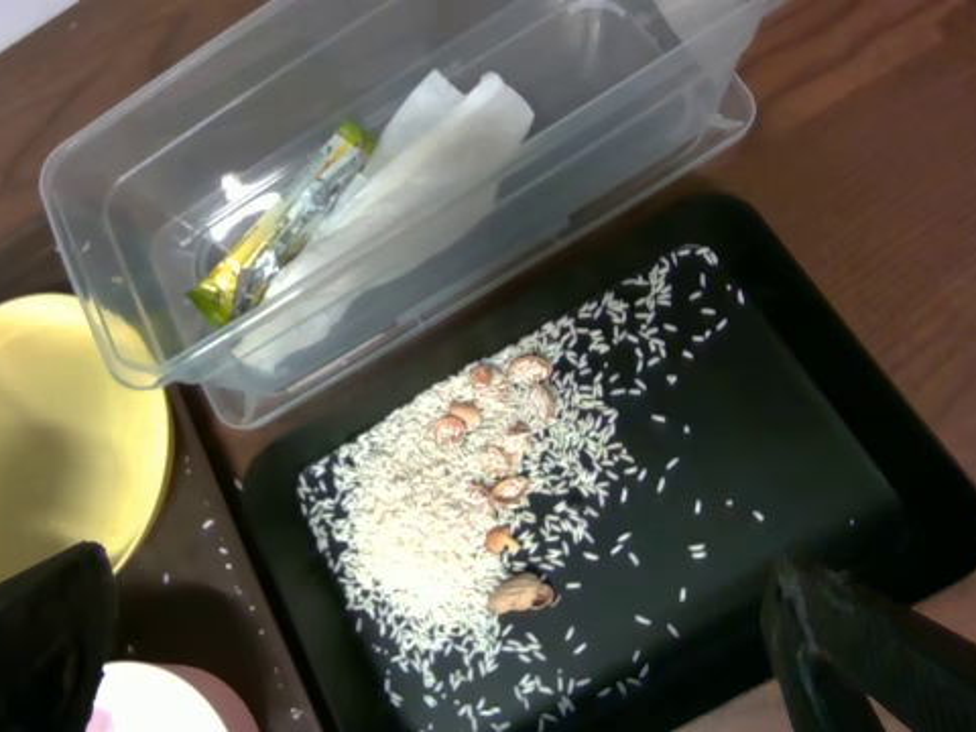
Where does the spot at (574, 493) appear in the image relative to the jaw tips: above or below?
Above.

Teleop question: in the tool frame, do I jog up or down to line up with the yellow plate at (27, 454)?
Down.

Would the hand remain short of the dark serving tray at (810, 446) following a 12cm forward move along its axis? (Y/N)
Y.

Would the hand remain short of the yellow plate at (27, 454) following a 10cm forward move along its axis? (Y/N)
Y.

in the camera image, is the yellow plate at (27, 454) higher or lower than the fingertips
Higher.

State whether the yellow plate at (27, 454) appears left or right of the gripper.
left

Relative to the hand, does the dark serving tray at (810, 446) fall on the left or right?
right

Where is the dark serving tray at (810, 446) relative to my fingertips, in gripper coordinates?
17.1cm right; 8.7cm down; 18.5cm forward.

